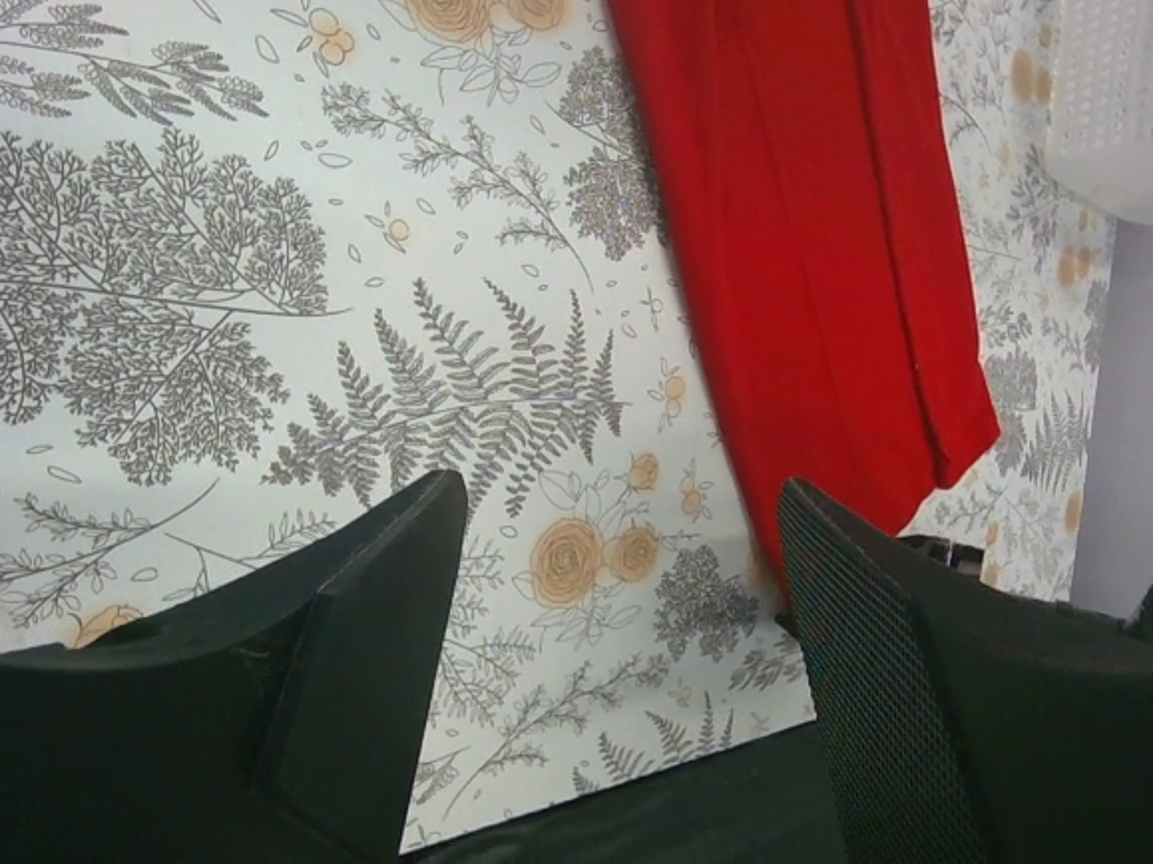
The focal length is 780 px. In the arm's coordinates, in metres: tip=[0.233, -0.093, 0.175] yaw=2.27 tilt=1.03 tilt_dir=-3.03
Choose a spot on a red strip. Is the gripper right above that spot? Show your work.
Red strip: at (797, 170)
Where the gripper would land: (303, 417)
Offset right in the image ~ 0.262 m
Offset up in the image ~ 0.118 m
Image right, in the arm's axes = (cos(yaw), sin(yaw)) = (cos(2.27), sin(2.27)) = (-0.644, 0.765)
Image up, in the arm's axes = (-sin(yaw), cos(yaw)) = (-0.765, -0.644)
Move = offset right * image right + offset up * image up = 0.262 * (-0.644, 0.765) + 0.118 * (-0.765, -0.644) = (-0.259, 0.124) m
New position = tip + move = (0.233, -0.093) + (-0.259, 0.124) = (-0.026, 0.031) m
Length of the move = sqrt((-0.259)**2 + 0.124**2) = 0.287 m
Lined up (within 0.02 m)? 0.287 >= 0.02, so no
